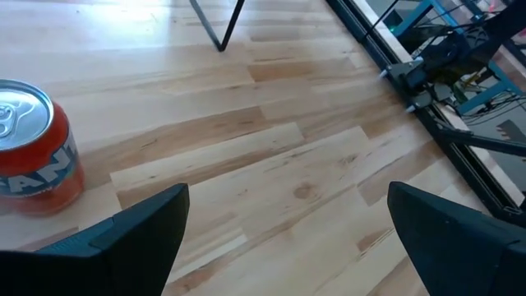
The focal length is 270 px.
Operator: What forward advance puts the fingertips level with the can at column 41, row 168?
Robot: Close to 69 millimetres.
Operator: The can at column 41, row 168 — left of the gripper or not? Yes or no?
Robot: Yes
